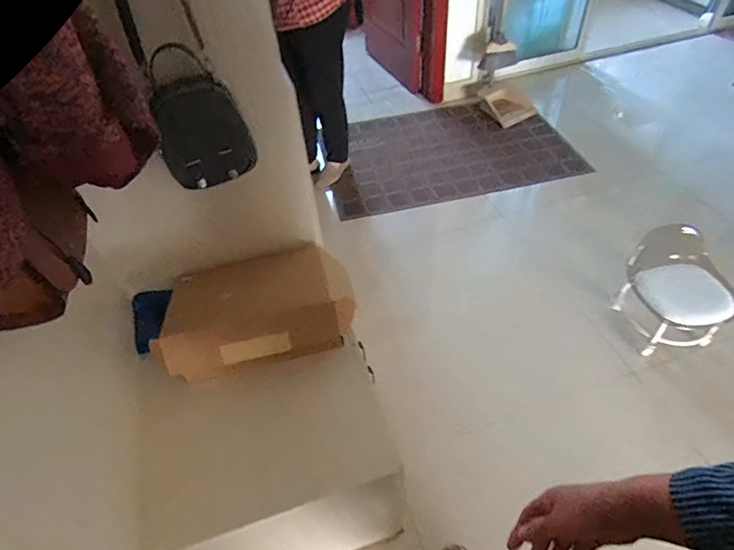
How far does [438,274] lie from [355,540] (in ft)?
4.07

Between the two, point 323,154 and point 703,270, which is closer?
point 703,270

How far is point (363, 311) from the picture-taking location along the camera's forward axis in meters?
2.22

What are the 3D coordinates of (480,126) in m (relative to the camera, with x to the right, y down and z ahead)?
(0.569, -0.748, 2.363)

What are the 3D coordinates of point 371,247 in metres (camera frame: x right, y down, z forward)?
(0.022, -0.124, 2.147)

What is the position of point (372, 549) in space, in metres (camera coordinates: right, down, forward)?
(0.013, 0.658, 1.127)

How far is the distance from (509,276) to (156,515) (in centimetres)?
156.7

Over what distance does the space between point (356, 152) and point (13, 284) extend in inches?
80.57

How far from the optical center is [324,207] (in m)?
2.07

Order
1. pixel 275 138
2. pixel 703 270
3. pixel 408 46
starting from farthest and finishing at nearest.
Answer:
pixel 408 46, pixel 703 270, pixel 275 138

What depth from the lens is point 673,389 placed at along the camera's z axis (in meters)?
1.51

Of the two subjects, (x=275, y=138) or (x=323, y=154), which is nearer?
(x=275, y=138)

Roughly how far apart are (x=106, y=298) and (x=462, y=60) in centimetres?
219.5

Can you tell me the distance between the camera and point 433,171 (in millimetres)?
2196

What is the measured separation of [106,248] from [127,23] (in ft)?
1.78

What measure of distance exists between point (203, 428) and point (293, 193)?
56.4 cm

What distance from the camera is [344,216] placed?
2.10 m

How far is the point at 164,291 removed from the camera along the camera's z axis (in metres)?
1.11

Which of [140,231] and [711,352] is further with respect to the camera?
[711,352]

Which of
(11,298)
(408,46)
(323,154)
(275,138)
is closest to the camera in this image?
(11,298)

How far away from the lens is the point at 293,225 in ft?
3.80

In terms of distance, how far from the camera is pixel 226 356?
3.079 feet

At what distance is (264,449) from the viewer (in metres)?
1.05
